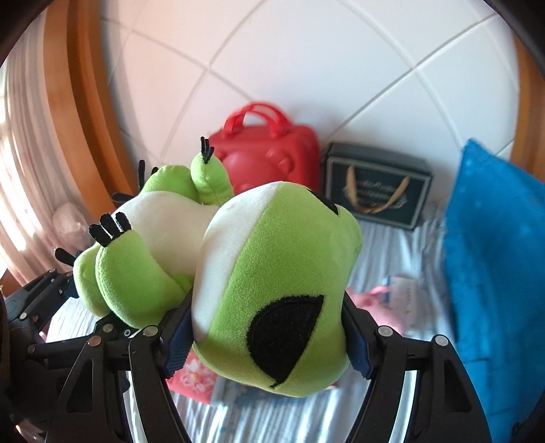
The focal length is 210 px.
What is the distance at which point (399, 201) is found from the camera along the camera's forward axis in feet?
1.46

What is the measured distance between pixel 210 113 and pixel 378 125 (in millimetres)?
507

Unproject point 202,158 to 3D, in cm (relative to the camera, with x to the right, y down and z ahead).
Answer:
(-4.6, -5.0, 13.3)

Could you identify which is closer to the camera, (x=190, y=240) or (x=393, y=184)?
(x=190, y=240)

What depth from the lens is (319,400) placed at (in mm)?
238

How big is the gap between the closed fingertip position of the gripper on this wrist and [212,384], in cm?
22.3

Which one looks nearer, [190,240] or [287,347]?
[287,347]

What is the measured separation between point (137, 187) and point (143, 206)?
2.689 ft

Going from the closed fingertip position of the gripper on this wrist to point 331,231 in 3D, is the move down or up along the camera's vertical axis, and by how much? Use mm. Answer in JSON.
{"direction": "up", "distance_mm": 37}

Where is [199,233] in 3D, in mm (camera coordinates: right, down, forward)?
(-40, 1, 116)

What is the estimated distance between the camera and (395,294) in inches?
13.40

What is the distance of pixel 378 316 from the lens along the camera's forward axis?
10.31 inches

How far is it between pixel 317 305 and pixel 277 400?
0.941 ft

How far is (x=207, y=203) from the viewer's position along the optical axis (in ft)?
0.49

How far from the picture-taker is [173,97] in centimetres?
54.5

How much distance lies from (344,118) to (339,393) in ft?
2.06

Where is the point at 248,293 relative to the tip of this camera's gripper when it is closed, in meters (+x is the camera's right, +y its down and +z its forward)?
(-0.009, -0.013, -0.052)

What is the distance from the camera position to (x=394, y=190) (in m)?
0.43

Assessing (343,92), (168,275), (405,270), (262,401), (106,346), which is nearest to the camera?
(106,346)

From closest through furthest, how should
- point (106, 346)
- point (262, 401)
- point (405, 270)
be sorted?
point (106, 346) < point (262, 401) < point (405, 270)

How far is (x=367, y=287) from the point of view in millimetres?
382

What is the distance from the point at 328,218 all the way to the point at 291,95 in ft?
1.78

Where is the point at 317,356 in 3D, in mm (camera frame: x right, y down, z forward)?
(20, 51, 74)

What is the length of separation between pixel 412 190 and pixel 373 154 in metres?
0.13

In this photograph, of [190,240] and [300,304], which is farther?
[190,240]

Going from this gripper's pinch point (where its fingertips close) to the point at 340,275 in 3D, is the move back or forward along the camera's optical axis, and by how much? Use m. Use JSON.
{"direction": "back", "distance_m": 0.042}

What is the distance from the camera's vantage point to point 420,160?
0.43m
